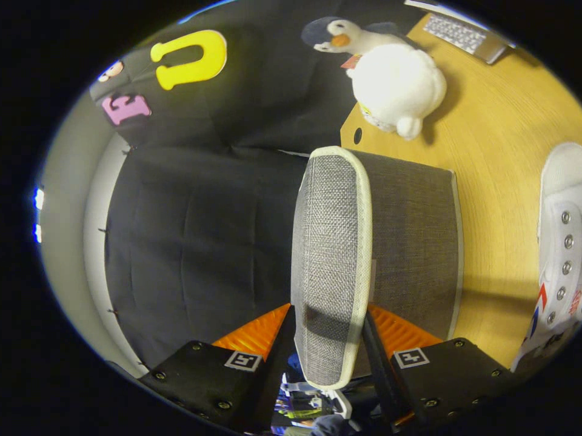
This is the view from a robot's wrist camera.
Input: Find the real distance, not the image one, between the storage box at [415, 242] and pixel [438, 262]. (in inches) Reply in plain English.
Output: 1.6 inches
Input: Pixel [317, 191] and pixel [180, 195]: which of them is farther from the lens? Reply in plain English.
Output: It's pixel [180, 195].
Input: Quick one: depth of the storage box at [415, 242]? (in inches) Reply in plain English.
Output: It's 5.4 inches away.
